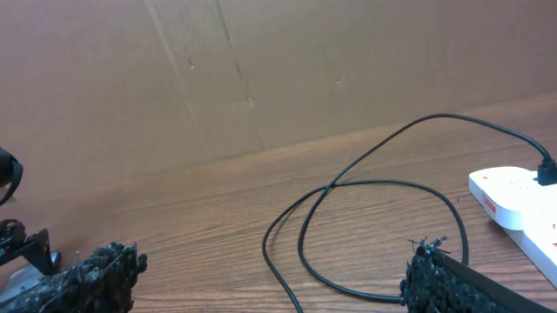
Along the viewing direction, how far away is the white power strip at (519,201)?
Roughly 26.2 cm.
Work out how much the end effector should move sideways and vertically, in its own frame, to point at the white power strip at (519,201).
Right 22.7 cm and down 7.7 cm.
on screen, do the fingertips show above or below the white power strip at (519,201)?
Below.
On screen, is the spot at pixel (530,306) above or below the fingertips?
Below.
